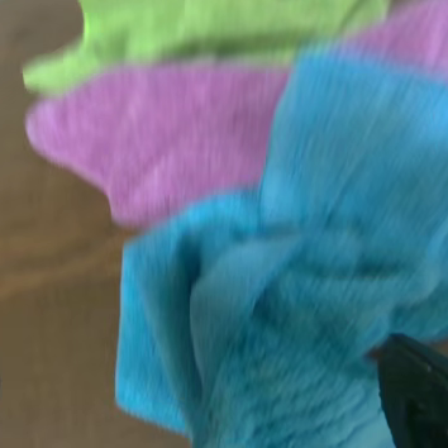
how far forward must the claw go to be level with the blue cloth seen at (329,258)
It's 8.0 centimetres.
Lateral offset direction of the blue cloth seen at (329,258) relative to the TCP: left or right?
Right!
